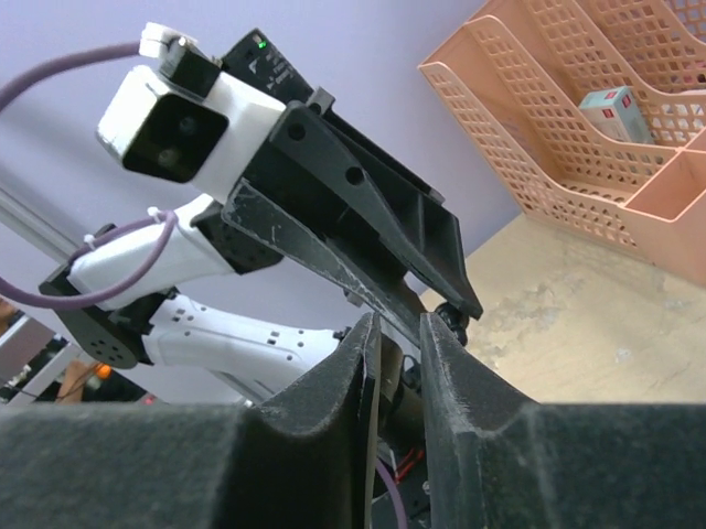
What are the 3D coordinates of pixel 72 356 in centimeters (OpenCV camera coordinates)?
(-59.1, 19.6, 107.5)

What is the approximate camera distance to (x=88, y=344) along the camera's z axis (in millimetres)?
512

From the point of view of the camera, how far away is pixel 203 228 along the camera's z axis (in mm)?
374

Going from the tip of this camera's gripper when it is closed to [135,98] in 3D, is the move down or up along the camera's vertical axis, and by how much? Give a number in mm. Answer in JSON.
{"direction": "up", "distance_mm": 87}

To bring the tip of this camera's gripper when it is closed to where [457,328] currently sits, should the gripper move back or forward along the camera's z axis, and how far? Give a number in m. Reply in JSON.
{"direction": "forward", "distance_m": 0.042}

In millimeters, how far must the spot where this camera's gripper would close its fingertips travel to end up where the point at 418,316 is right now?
51

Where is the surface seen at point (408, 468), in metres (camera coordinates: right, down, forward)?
(0.062, 0.225, 0.517)

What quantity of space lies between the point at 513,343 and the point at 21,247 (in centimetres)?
68.0

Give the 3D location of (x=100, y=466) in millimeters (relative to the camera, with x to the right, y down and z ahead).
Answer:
(-17, 13, 33)

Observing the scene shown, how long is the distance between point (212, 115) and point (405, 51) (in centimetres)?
49.2

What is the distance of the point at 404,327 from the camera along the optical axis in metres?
0.197

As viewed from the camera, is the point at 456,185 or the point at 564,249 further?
the point at 456,185

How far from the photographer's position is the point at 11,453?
3.5cm

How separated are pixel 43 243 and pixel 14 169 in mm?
101

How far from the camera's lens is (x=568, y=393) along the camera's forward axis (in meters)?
0.444

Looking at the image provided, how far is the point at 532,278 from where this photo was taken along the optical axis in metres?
0.601

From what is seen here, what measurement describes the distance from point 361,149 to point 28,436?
0.682ft

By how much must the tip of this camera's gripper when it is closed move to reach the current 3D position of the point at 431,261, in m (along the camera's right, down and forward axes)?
(0.019, -0.019, 0.053)

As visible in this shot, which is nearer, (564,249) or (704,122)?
(704,122)

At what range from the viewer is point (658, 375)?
0.390m

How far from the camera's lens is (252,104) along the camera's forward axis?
23.2 centimetres

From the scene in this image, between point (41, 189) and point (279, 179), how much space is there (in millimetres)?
605

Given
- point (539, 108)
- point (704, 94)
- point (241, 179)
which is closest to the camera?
point (241, 179)

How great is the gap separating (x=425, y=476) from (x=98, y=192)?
0.572 meters

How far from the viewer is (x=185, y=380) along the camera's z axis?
89.6cm

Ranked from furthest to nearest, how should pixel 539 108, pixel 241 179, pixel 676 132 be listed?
pixel 539 108 → pixel 676 132 → pixel 241 179

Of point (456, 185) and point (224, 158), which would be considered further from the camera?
point (456, 185)
